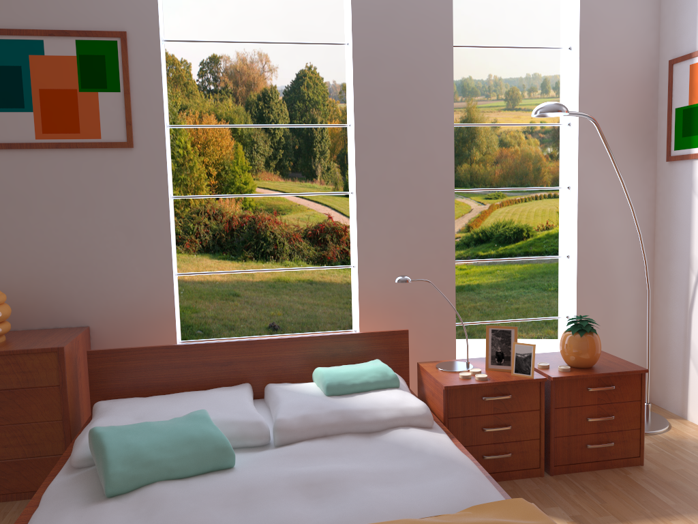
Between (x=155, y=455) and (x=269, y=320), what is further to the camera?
(x=269, y=320)

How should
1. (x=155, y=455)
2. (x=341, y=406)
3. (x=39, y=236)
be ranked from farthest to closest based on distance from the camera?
(x=39, y=236) > (x=341, y=406) > (x=155, y=455)

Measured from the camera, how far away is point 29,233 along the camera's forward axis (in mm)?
2739

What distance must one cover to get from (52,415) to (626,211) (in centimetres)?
295

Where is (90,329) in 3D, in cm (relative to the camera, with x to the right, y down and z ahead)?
(-121, 31, 282)

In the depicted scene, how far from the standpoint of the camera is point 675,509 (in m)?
2.24

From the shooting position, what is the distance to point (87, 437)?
208 cm

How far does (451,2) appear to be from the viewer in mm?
2983

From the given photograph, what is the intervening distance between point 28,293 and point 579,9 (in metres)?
3.03

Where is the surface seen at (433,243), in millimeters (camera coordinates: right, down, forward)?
(433, -92, 3081)

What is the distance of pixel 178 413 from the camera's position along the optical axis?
2.29m

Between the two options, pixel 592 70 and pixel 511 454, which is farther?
pixel 592 70

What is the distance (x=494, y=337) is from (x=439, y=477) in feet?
2.88

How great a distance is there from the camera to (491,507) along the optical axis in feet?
5.35

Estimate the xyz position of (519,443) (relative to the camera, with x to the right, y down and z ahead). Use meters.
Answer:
(0.71, 0.75, 2.50)

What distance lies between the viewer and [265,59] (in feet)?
16.0

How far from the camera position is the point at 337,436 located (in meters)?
2.21

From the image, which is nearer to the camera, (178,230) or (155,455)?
(155,455)

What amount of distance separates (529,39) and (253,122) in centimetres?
233

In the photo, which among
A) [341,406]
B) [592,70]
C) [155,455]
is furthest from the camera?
[592,70]

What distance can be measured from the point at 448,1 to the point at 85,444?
2531 millimetres

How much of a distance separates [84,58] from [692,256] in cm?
306

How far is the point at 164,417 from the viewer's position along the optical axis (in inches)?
88.7
